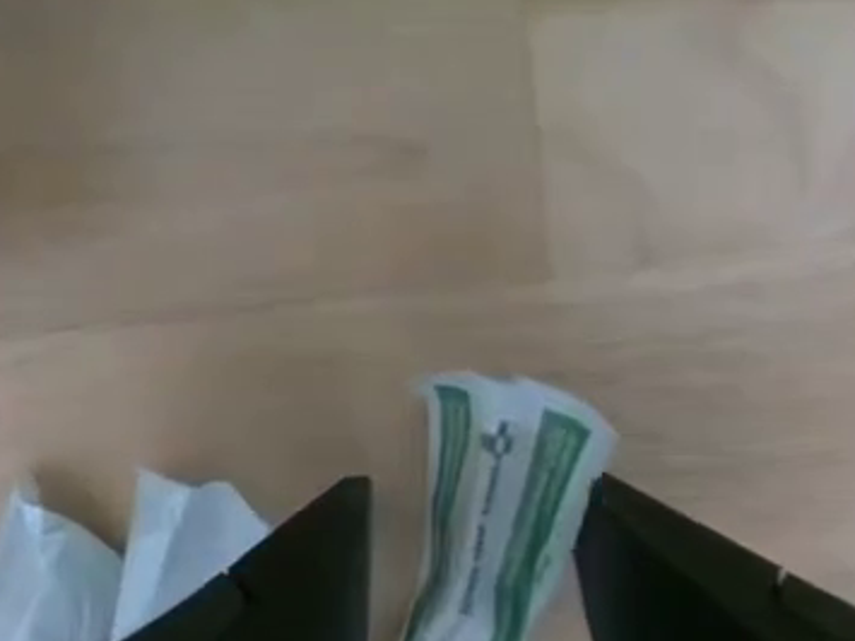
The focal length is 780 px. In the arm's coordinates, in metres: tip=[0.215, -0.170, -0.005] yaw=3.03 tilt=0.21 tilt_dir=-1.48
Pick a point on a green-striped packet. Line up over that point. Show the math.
Green-striped packet: pixel (487, 512)
Going straight down, the gripper lands at: (473, 501)
Error right in the image ≈ 0.002 m
Error up in the image ≈ -0.001 m
Image right, in the arm's axes = (cos(yaw), sin(yaw)) = (cos(3.03), sin(3.03)) = (-0.994, 0.111)
Image up, in the arm's axes = (-sin(yaw), cos(yaw)) = (-0.111, -0.994)
Move = error right * image right + error up * image up = 0.002 * (-0.994, 0.111) + (-0.001) * (-0.111, -0.994) = (-0.002, 0.001) m
Target = tip + move = (0.215, -0.170) + (-0.002, 0.001) = (0.213, -0.169) m
Length of the move = sqrt((-0.002)^2 + 0.001^2) = 0.002 m
Lined up before moving (within 0.02 m)? 0.002 < 0.02, so yes
